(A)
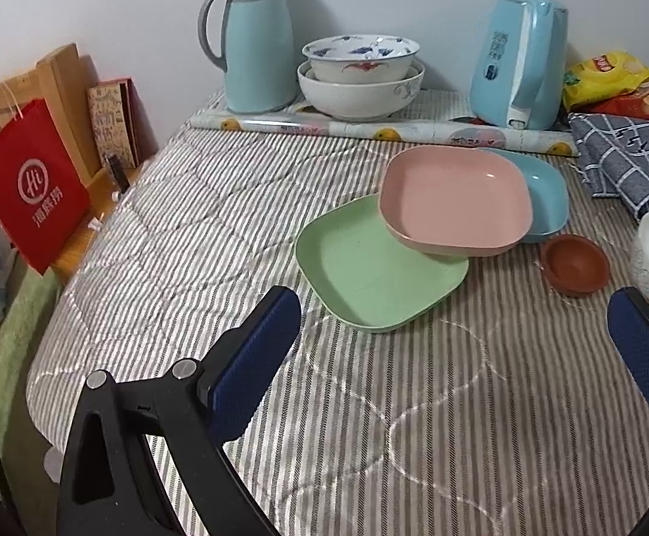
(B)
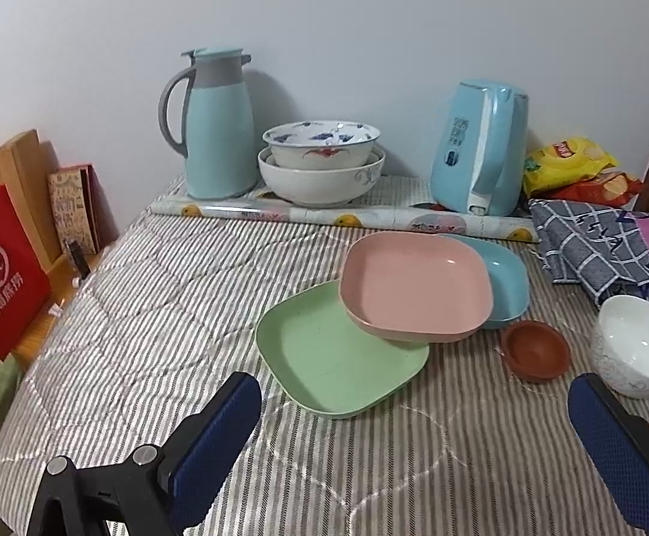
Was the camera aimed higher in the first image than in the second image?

no

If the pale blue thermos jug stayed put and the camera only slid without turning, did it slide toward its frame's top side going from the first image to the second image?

yes

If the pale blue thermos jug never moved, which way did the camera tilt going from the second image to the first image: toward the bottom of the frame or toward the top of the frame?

toward the bottom of the frame

